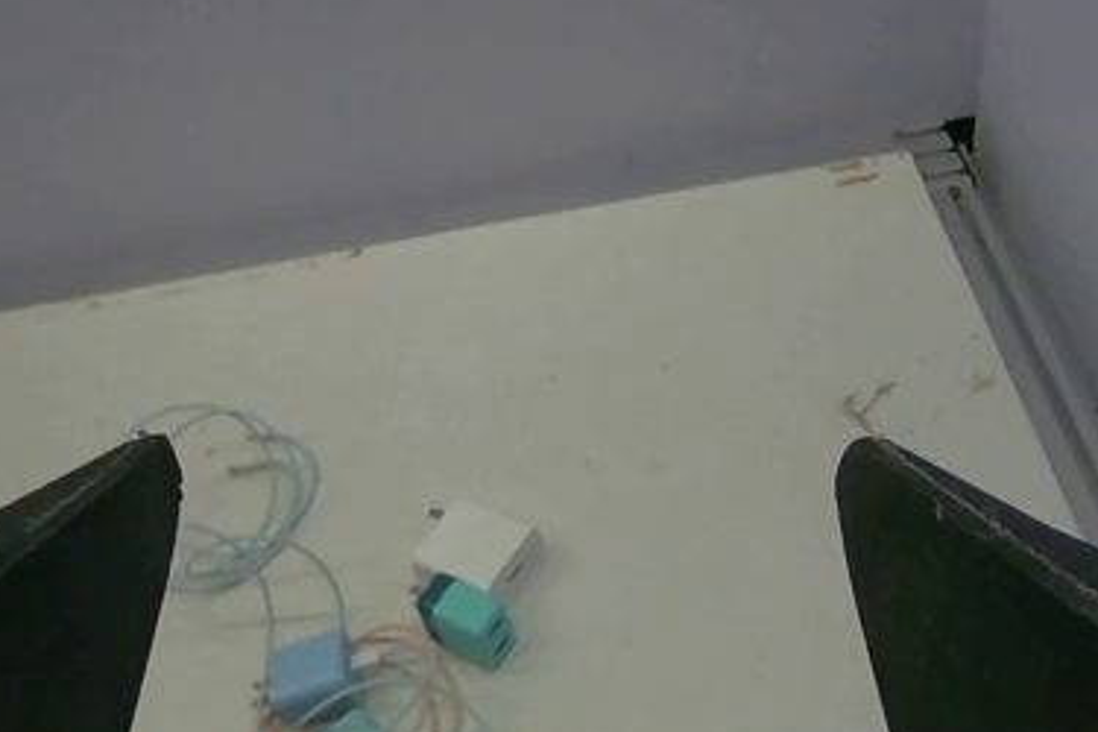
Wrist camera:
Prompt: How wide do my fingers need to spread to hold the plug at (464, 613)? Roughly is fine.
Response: about 4 cm

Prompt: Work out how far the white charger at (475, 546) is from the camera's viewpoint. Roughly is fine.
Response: about 66 cm

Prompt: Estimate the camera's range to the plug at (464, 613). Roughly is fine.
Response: about 62 cm

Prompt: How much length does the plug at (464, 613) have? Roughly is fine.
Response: about 6 cm

